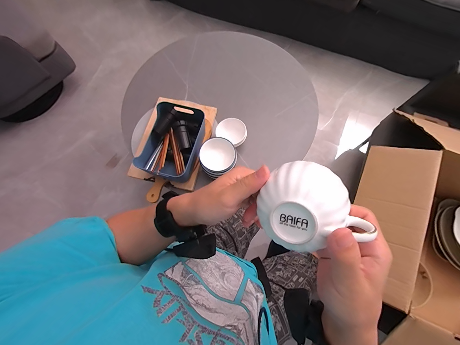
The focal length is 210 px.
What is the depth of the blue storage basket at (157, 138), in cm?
67.9
